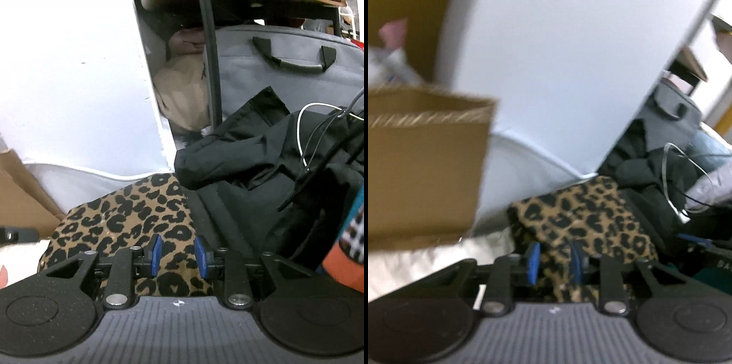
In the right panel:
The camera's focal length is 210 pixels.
Question: Can you see whether the white bedding at (402, 268) or the cardboard box at (405, 170) is farther from the camera?
(A) the cardboard box
(B) the white bedding
Answer: (B) the white bedding

Question: At what distance from the camera does the leopard-print garment at (579, 221) appear?
(A) 26 centimetres
(B) 4 centimetres
(C) 7 centimetres
(D) 13 centimetres
Answer: (A) 26 centimetres

Question: Please compare pixel (538, 240) and pixel (650, 210) and say which is nearer to the camera.
(A) pixel (538, 240)
(B) pixel (650, 210)
Answer: (A) pixel (538, 240)

Question: hey which is further back, pixel (668, 169) or pixel (713, 100)
(A) pixel (668, 169)
(B) pixel (713, 100)
Answer: (B) pixel (713, 100)

Question: What's the depth of pixel (556, 63) in this frame?
(A) 37 centimetres
(B) 25 centimetres
(C) 11 centimetres
(D) 17 centimetres
Answer: (D) 17 centimetres

